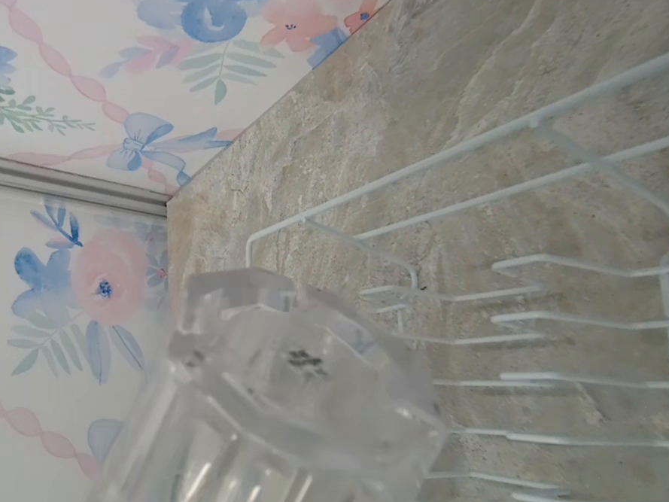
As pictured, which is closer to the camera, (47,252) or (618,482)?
(618,482)

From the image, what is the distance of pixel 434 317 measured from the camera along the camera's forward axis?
40.4 centimetres

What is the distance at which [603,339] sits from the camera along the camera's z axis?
0.330 metres

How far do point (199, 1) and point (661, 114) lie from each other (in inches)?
13.69

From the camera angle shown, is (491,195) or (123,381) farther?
(123,381)

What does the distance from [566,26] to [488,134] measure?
0.226 ft

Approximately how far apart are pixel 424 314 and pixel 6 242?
21.92 inches

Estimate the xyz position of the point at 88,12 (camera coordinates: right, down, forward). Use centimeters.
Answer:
(-22.9, -21.2, 44.2)

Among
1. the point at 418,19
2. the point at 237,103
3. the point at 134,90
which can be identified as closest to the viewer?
the point at 418,19

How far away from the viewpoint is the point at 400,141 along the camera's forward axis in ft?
1.482

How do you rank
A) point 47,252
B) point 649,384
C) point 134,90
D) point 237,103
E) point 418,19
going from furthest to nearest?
point 47,252, point 237,103, point 134,90, point 418,19, point 649,384

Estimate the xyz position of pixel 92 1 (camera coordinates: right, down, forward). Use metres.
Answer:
(-0.220, -0.216, 0.434)

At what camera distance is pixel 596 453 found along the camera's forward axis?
0.322m

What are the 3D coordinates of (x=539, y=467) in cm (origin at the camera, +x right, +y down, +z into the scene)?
(11.2, 12.0, 34.0)

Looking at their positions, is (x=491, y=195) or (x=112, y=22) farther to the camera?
(x=112, y=22)

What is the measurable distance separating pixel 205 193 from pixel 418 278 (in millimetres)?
364

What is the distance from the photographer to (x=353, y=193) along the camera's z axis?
0.459m

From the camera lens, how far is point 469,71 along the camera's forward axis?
0.417 meters

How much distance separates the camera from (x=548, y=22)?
382 mm

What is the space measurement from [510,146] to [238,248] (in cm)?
31.9

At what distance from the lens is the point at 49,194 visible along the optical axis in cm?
67.8

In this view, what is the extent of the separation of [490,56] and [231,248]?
0.331 m

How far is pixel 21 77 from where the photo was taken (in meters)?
0.496
